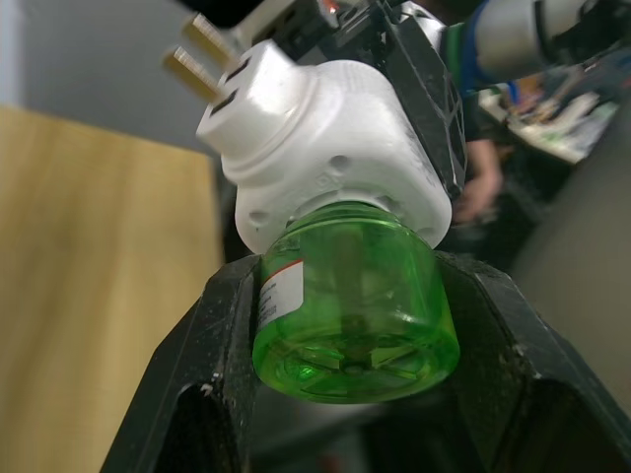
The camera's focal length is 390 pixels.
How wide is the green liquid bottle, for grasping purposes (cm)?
About 3.6 cm.
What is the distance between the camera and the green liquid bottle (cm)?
Roughly 6.7 cm from the viewpoint.
